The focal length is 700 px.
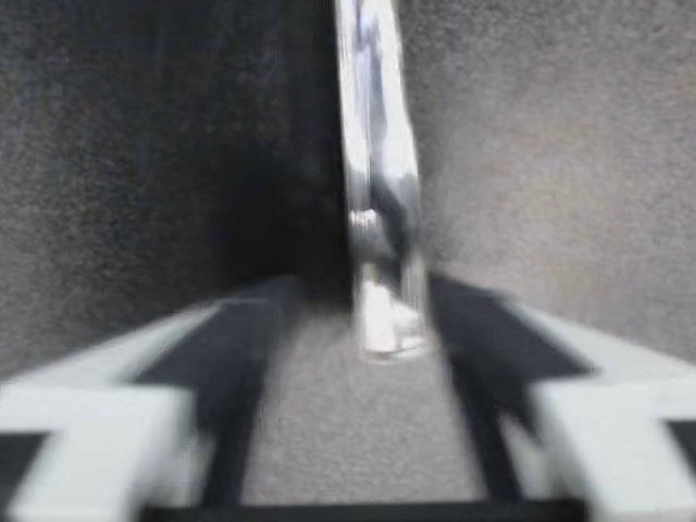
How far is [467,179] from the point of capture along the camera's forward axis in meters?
0.165

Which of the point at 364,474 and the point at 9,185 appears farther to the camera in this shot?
the point at 364,474

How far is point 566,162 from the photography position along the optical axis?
0.550ft

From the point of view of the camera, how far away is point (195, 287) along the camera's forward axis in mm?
163

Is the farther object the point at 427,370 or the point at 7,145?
the point at 427,370

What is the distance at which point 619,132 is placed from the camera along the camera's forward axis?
0.167 meters

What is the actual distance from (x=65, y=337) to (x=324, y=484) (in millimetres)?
76

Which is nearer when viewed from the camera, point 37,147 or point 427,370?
point 37,147

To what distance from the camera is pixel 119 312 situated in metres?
0.162

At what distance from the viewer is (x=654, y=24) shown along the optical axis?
6.32 inches

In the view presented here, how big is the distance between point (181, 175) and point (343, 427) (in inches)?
3.03

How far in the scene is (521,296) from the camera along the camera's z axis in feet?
0.580

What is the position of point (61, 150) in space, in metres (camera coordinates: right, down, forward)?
(-0.066, -0.023, 0.148)

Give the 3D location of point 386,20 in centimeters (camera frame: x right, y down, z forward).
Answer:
(0.4, -5.1, 14.8)

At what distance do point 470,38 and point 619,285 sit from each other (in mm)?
75

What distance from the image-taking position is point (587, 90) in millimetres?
163

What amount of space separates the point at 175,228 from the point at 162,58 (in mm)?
37

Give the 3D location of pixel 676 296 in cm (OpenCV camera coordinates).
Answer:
(8.2, 1.0, 18.5)

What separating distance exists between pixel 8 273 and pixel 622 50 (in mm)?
149

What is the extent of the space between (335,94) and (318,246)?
0.118 ft

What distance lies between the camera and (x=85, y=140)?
0.148 meters
